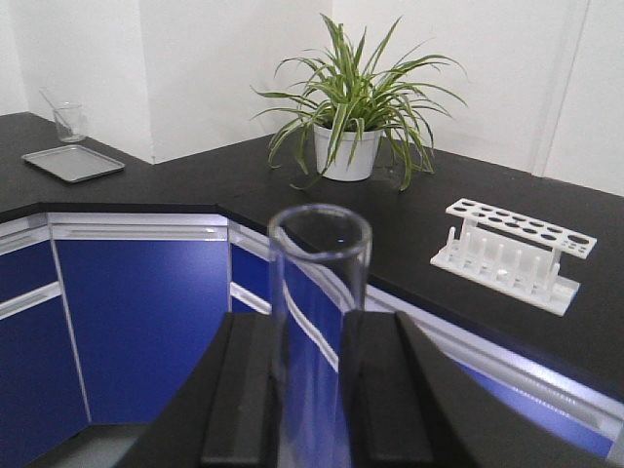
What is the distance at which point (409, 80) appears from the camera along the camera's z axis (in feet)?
4.771

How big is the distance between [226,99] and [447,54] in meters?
0.630

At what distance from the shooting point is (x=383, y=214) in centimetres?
101.8

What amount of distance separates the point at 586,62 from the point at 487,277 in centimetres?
68.5

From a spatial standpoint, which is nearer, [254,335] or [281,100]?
[254,335]

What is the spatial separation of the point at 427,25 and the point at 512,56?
0.257m

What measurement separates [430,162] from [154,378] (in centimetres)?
94.2

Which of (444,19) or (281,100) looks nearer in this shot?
(444,19)

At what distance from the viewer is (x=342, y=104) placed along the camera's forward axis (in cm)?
105.9

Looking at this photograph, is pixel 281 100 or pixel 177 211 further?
pixel 281 100

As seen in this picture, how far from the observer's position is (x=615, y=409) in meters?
0.632

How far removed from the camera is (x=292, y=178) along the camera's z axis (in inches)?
46.41

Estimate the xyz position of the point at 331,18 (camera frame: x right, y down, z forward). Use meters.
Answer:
(0.060, -0.649, 1.564)

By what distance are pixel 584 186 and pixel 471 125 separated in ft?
1.097

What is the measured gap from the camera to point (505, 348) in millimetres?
700

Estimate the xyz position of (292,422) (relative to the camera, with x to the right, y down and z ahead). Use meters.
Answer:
(-0.004, 0.044, 0.104)

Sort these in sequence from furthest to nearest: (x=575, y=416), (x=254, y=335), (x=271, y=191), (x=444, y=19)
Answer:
1. (x=444, y=19)
2. (x=271, y=191)
3. (x=575, y=416)
4. (x=254, y=335)

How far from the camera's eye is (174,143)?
1.241 meters

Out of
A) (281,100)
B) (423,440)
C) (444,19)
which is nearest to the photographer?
(423,440)

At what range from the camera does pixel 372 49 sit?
4.947 ft

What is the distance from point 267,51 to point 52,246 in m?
0.776

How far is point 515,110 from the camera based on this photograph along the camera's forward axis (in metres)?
1.291

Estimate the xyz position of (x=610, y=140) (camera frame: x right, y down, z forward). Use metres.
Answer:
(0.720, -0.187, 1.173)
